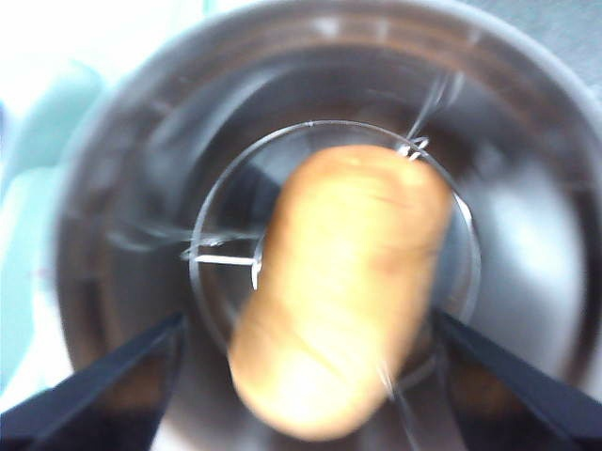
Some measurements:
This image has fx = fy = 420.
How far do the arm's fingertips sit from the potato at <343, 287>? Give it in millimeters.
16 mm
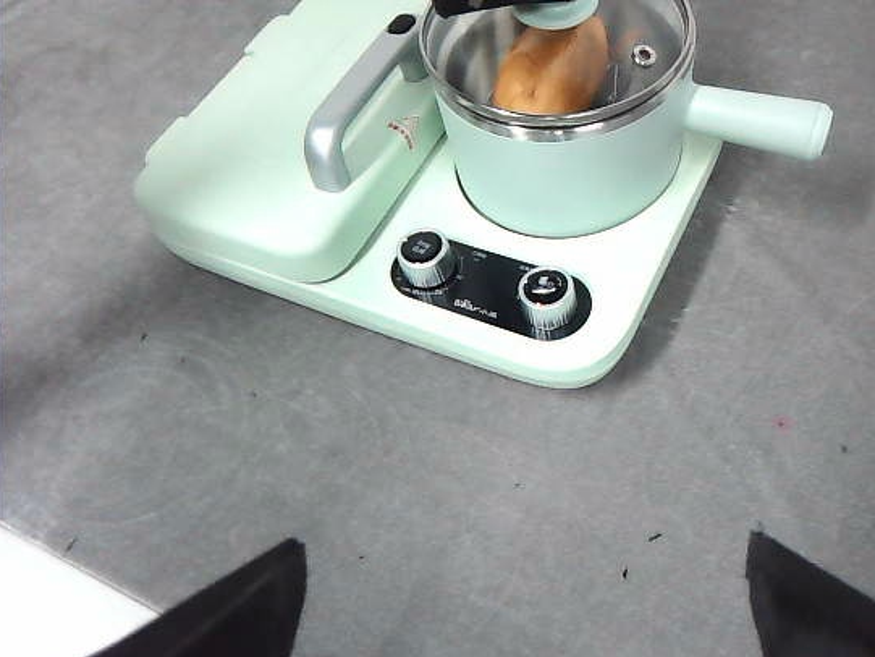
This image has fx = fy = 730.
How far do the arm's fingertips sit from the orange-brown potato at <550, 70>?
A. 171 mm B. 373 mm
B. 373 mm
